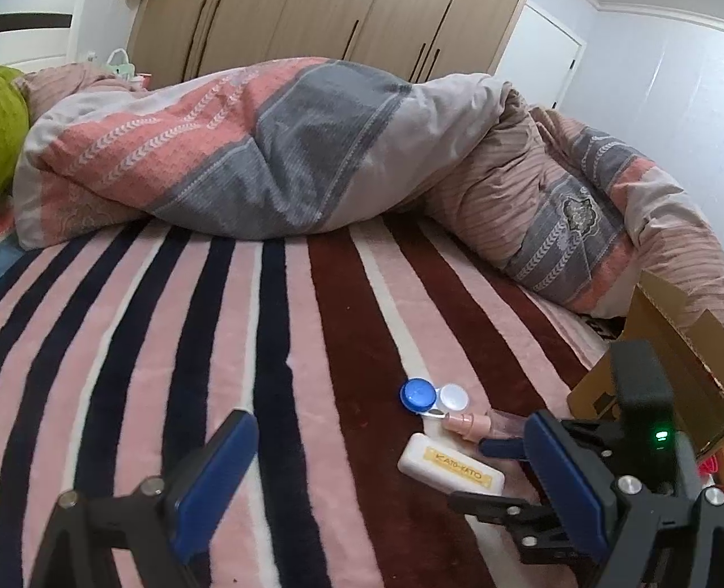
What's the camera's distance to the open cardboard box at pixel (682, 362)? 19.2 cm
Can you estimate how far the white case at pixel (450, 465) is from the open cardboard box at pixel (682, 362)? 21.7 cm
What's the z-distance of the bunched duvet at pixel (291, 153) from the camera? 46.4 cm
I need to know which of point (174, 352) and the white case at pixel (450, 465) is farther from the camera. Point (174, 352)
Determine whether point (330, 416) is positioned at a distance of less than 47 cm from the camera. Yes
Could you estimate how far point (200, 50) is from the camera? 140.2 cm
